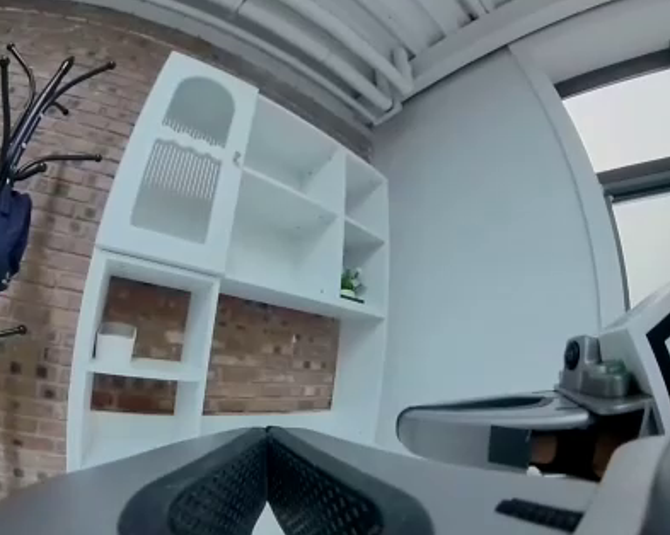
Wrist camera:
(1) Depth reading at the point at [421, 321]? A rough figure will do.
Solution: 4 feet
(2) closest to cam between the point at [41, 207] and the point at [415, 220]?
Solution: the point at [41, 207]
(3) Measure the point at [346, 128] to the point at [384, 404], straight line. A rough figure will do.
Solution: 6 feet
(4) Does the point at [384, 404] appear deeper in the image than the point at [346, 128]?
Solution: no
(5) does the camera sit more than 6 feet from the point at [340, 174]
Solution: no
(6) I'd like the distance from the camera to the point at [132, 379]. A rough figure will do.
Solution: 2 feet
